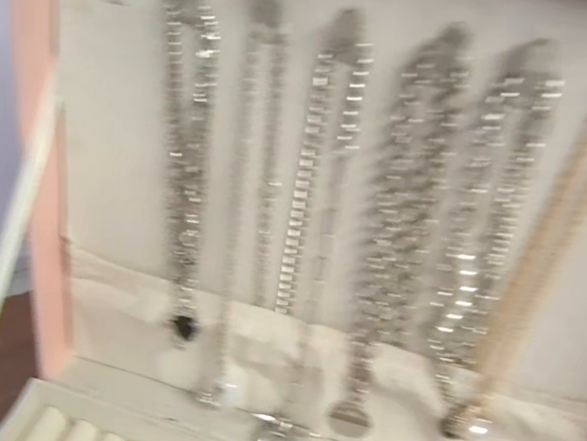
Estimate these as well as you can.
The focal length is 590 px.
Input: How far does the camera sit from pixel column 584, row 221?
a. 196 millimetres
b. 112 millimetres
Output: a. 196 millimetres
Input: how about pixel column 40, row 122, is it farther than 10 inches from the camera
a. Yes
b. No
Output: b. No
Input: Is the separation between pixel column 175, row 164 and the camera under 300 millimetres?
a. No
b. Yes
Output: b. Yes
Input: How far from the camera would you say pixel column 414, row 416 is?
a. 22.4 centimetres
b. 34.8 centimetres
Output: a. 22.4 centimetres
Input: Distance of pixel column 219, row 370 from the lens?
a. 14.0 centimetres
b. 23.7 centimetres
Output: b. 23.7 centimetres
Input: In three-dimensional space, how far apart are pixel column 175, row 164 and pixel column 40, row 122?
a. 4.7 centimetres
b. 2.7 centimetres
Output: a. 4.7 centimetres
